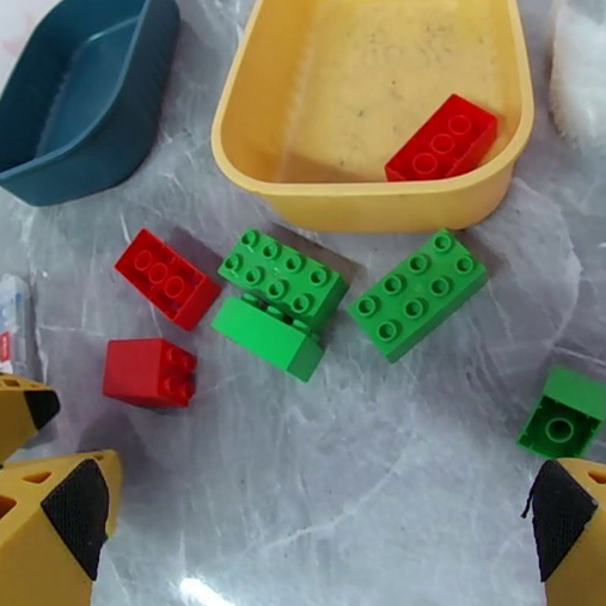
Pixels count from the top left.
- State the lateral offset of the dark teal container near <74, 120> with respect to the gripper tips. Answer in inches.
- 8.8 in to the left
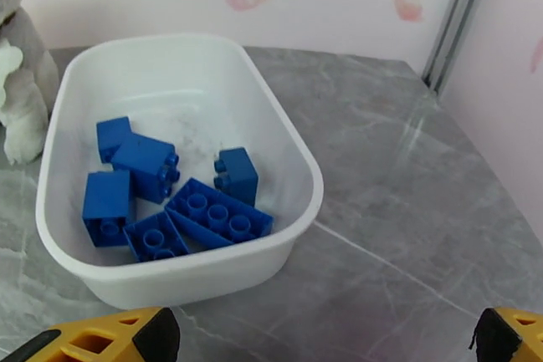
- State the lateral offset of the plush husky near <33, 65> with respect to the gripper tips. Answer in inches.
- 10.3 in to the left
